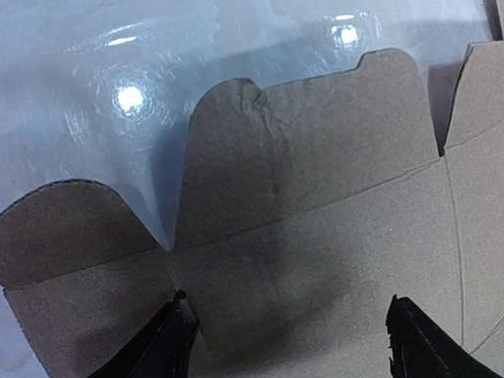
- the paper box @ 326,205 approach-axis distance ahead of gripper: 27 mm
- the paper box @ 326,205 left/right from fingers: right by 13 mm
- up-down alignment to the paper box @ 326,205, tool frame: up by 23 mm
